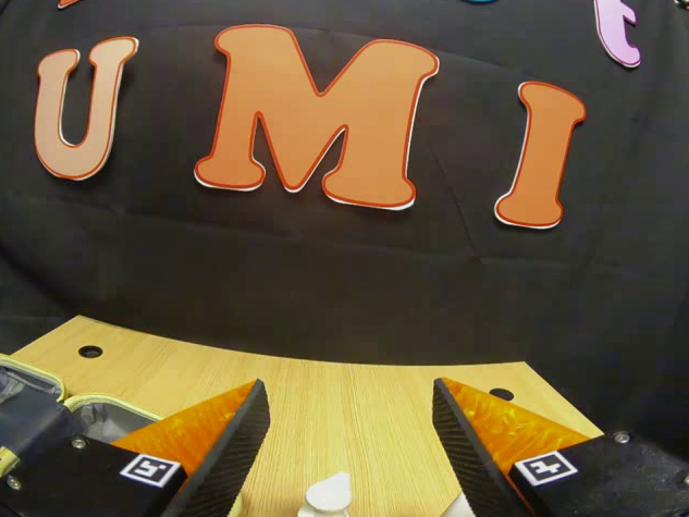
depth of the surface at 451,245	57 centimetres
